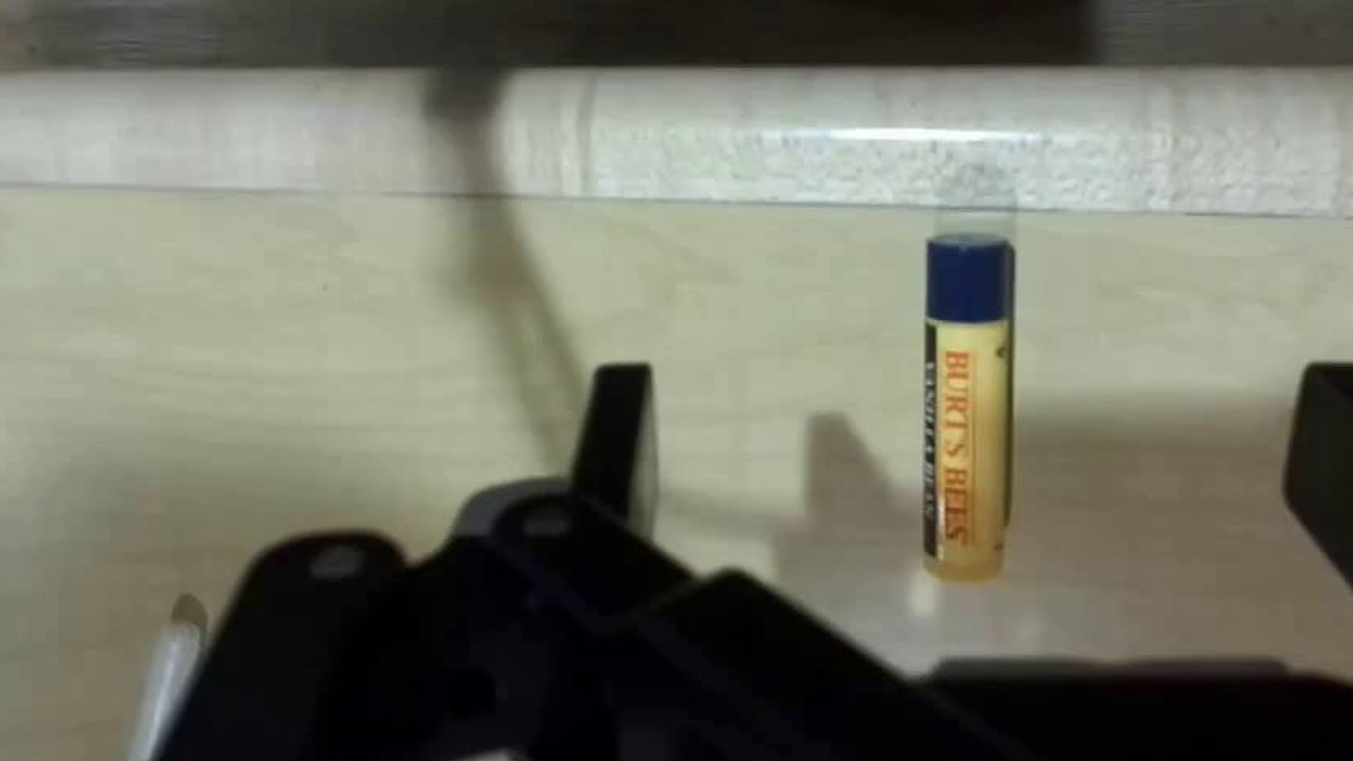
check: width of the small cylinder < 4 centimetres?
yep
Tell me the distance from the viewpoint to the small cylinder. Give it in cm. Round it.
23 centimetres
